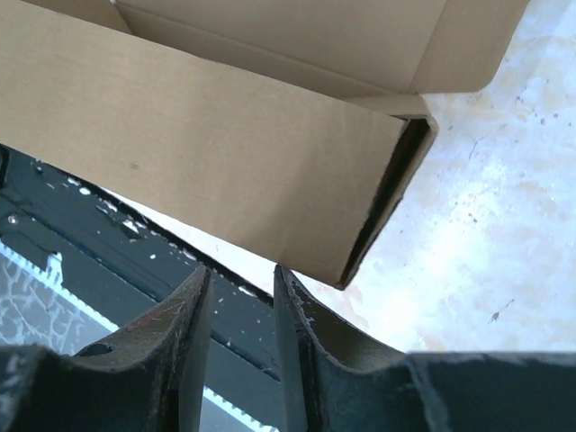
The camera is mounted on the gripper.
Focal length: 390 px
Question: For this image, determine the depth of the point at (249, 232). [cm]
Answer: Somewhere near 13.8 centimeters.

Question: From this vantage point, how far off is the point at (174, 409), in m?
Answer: Its depth is about 0.073 meters.

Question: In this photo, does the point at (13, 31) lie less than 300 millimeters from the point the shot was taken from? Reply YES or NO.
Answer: YES

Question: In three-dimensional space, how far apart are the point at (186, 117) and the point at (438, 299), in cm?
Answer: About 25.2 centimeters.

